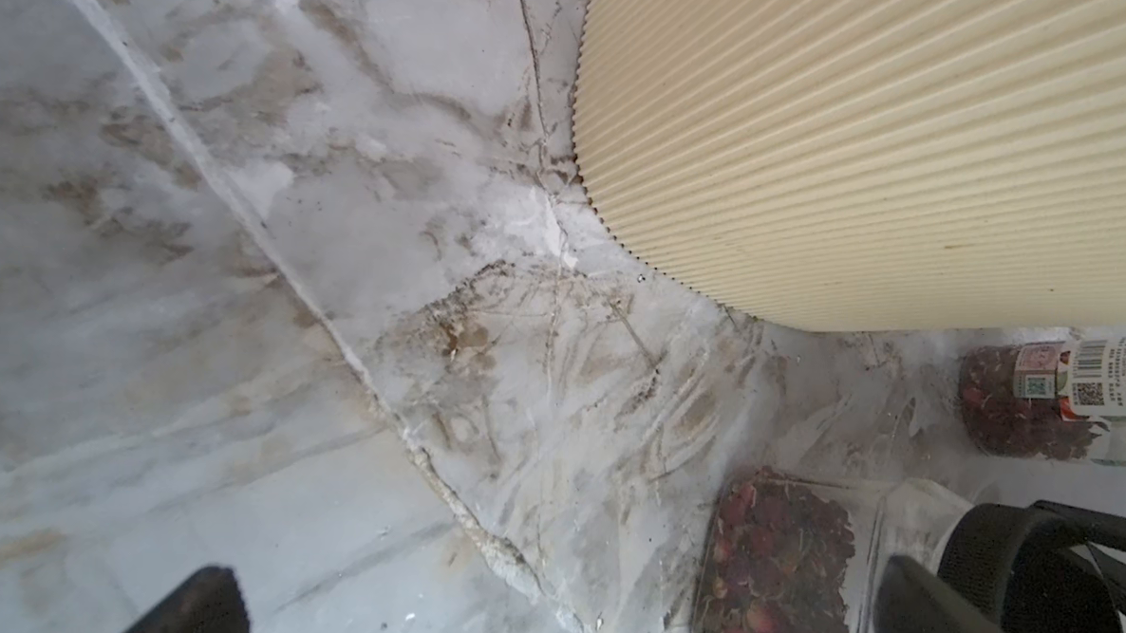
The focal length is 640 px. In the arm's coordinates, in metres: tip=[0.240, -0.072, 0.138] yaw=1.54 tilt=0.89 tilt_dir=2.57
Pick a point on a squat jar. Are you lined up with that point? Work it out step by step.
Squat jar: at (775, 579)
Where the gripper would land if lowered vertically: (340, 502)
Error right in the image ≈ 0.151 m
Error up in the image ≈ -0.031 m
Image right, in the arm's axes = (cos(yaw), sin(yaw)) = (cos(1.54), sin(1.54)) = (0.031, 1.000)
Image up, in the arm's axes = (-sin(yaw), cos(yaw)) = (-1.000, 0.031)
Move = error right * image right + error up * image up = 0.151 * (0.031, 1.000) + (-0.031) * (-1.000, 0.031) = (0.036, 0.150) m
New position = tip + move = (0.240, -0.072) + (0.036, 0.150) = (0.276, 0.078) m
Distance to move = sqrt(0.036^2 + 0.150^2) = 0.154 m
Lined up (within 0.02 m)? 0.154 >= 0.02, so no
